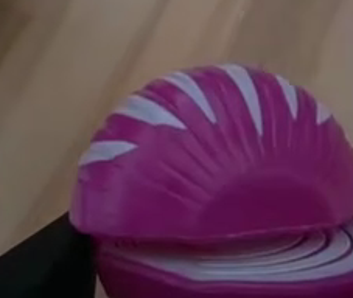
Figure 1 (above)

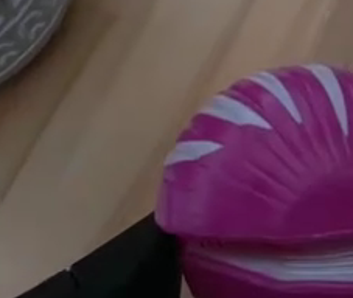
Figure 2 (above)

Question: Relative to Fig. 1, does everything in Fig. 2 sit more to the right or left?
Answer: right

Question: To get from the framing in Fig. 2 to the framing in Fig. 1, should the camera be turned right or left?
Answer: right

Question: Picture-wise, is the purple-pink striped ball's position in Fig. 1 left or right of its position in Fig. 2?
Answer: left

